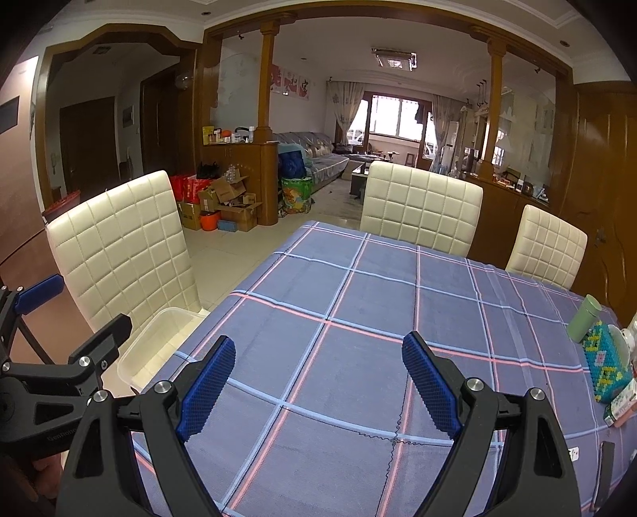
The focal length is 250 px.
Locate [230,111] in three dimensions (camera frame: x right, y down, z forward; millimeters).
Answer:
(-972, -1757, 2163)

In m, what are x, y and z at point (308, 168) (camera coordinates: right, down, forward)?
(-0.124, -1.279, 2.873)

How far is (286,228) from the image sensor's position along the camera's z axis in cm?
249.7

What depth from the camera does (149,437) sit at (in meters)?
0.047

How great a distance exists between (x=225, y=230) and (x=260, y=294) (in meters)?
2.159

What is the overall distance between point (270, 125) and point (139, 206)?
3660mm

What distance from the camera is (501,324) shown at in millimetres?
401

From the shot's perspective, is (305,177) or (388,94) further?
(388,94)

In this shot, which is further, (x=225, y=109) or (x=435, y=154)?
(x=435, y=154)

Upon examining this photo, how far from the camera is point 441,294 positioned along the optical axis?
48.0 cm

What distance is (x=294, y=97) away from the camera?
3662 millimetres

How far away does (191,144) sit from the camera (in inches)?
84.46

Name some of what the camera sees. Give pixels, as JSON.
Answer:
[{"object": "green cup", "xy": [583, 318]}]

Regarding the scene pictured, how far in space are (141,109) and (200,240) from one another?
7.544ft

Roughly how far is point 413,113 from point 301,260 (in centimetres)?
587.4

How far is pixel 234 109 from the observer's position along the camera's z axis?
214.2 cm

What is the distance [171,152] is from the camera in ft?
7.984

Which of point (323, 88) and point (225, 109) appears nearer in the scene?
point (225, 109)
